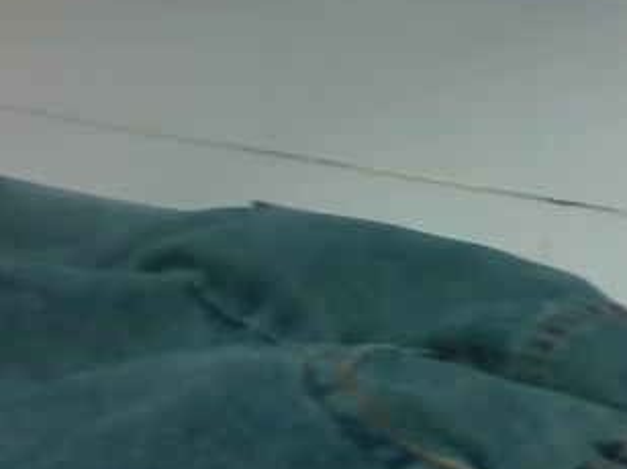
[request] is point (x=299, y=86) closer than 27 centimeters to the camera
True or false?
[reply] false
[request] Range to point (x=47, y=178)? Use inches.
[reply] It's about 21.1 inches away.
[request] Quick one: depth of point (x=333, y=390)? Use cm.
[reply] Approximately 22.4 centimeters.
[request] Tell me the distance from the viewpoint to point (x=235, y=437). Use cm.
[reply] Maybe 22.1 centimeters.
